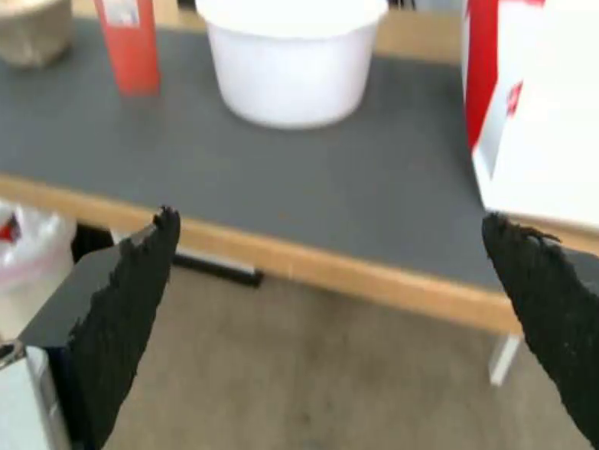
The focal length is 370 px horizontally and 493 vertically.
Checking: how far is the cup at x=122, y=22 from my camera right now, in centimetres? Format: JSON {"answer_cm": 44.9}
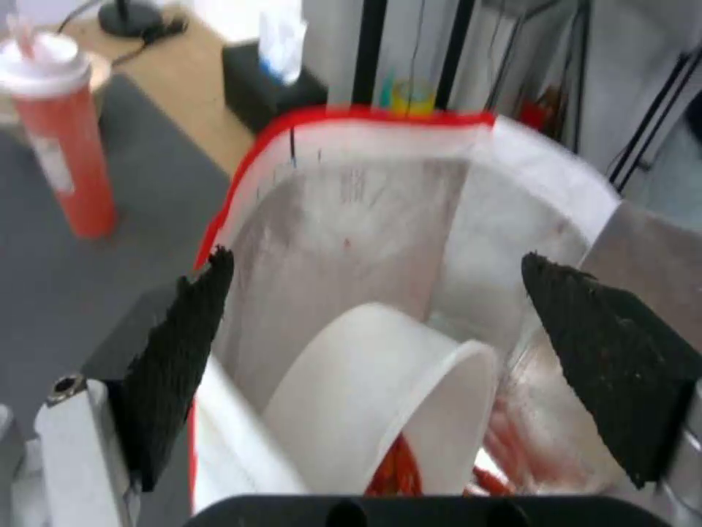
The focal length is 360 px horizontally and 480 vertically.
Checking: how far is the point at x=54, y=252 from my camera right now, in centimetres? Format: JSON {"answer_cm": 49.7}
